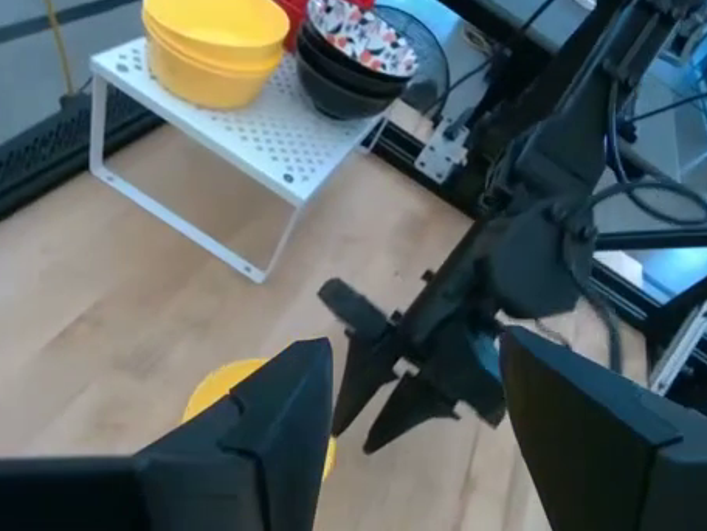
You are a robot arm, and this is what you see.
how far till the fingertips are even with the yellow bowl near (228, 20)
I need it in millimeters. A rough figure will do. Number only.
390

Is the white perforated rack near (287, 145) less than 170 millimetres away from the gripper tips or not?
No

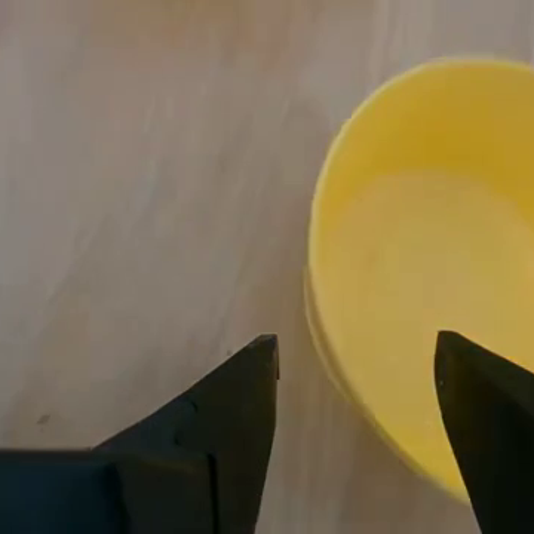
how far till the fingertips are even with the yellow bowl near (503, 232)
I need it in millimeters. A rough figure will do. Number only.
69

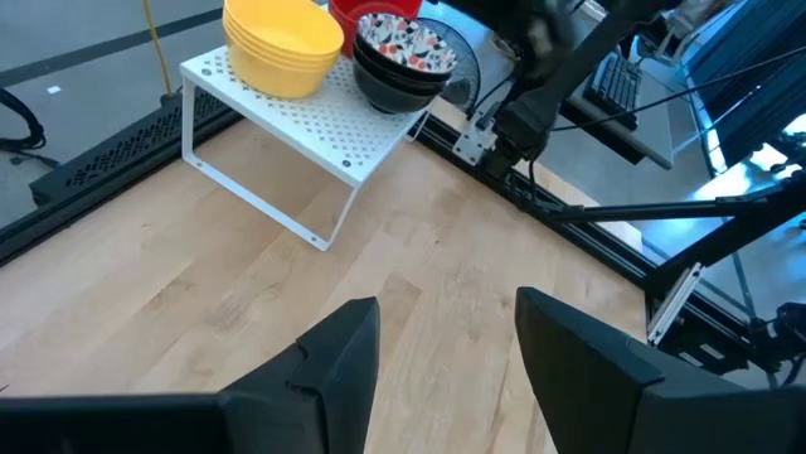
how far till the fingertips are even with the yellow bowl near (290, 24)
I need it in millimeters. A rough figure will do. Number only.
362

